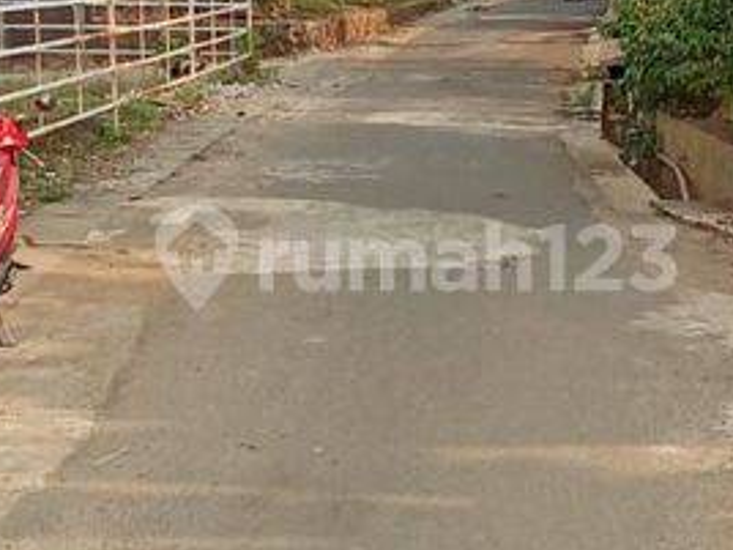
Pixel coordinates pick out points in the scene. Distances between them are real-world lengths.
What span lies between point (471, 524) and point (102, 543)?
1108mm

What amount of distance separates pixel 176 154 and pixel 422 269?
5.35 m

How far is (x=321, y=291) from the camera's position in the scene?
9.67 m

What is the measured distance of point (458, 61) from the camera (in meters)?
26.1

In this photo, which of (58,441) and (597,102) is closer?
(58,441)

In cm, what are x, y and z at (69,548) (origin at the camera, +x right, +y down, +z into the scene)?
(-87, 81, 572)

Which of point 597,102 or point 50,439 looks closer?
point 50,439

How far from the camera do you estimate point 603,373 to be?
26.0 ft

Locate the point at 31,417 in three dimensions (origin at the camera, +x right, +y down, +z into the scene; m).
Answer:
(-1.26, 0.53, 7.31)

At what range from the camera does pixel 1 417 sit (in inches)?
288

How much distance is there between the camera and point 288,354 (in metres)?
8.30

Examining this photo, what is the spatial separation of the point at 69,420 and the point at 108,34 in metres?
9.31

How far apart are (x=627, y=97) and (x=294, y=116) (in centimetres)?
364

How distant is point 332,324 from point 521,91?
1314cm

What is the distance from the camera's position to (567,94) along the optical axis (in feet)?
69.2

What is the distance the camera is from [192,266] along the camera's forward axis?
408 inches

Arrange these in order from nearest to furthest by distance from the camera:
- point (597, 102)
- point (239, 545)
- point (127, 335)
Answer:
point (239, 545)
point (127, 335)
point (597, 102)

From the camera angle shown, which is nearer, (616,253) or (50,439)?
(50,439)

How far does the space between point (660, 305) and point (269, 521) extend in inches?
154

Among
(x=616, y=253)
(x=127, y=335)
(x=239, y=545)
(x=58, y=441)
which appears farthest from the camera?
(x=616, y=253)

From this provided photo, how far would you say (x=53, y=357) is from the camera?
27.3 ft

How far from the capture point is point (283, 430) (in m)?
7.05

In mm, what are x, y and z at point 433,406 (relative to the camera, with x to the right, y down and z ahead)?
(256, 500, 7360)
